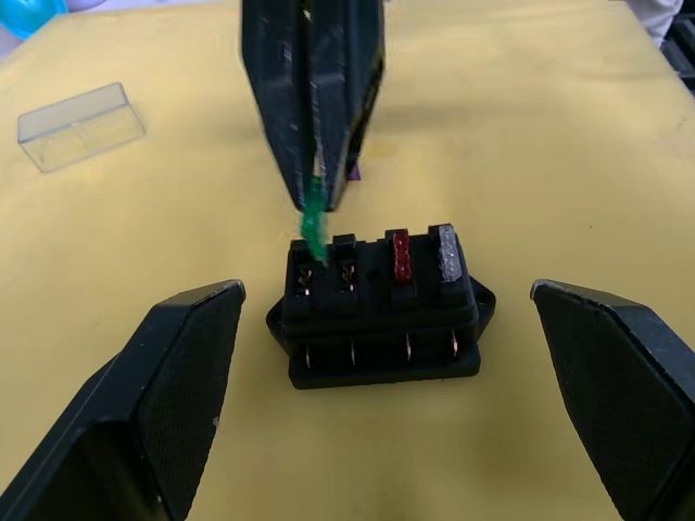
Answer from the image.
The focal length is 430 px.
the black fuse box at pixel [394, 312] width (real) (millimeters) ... 45
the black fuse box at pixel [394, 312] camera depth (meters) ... 0.128
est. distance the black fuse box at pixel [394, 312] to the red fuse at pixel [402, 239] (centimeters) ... 2.4
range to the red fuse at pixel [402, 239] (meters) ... 0.136
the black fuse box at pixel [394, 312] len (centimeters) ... 8.0
